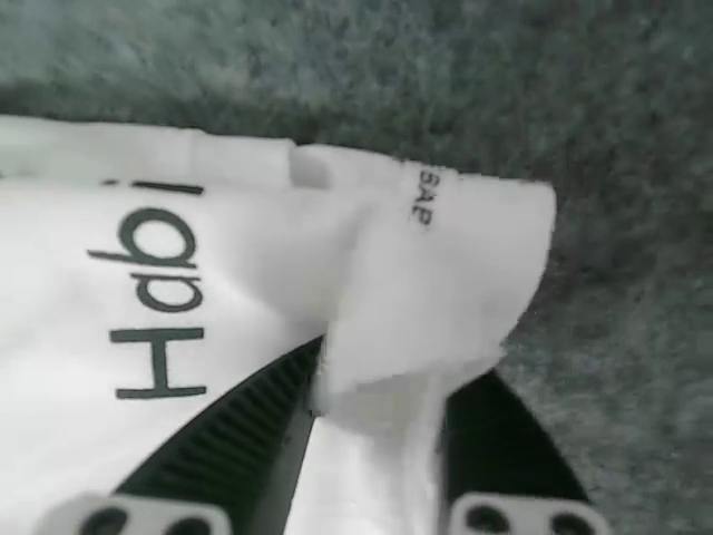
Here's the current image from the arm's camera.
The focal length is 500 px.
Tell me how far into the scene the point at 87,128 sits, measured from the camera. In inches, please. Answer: 3.7
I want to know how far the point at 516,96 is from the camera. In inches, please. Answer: 3.7
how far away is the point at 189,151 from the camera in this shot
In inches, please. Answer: 3.7
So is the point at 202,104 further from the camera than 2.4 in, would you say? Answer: yes
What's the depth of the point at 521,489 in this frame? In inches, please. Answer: 3.2
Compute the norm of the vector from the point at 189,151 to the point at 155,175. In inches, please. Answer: 0.3
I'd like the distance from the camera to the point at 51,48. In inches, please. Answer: 3.6
